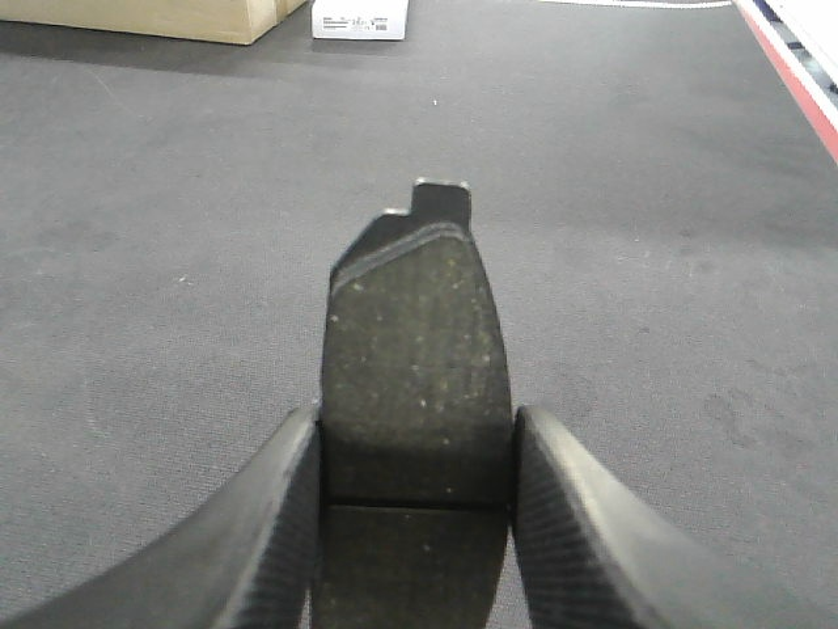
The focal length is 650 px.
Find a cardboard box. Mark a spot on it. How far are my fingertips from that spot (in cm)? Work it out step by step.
Where the fingertips would meet: at (419, 455), depth: about 12.0 cm
Cardboard box: at (335, 19), depth: about 95.8 cm
Forward = object depth - fingertip depth = 95.8 - 12.0 = 83.8 cm
Right of the fingertips: about -12.2 cm
Down from the fingertips: about -43.5 cm
Total distance = sqrt(forward^2 + right^2 + down^2) = sqrt(83.8^2 + (-12.2)^2 + (-43.5)^2) = 95.2 cm
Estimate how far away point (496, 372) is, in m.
0.118
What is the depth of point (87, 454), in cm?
40.1
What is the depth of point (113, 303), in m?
0.508
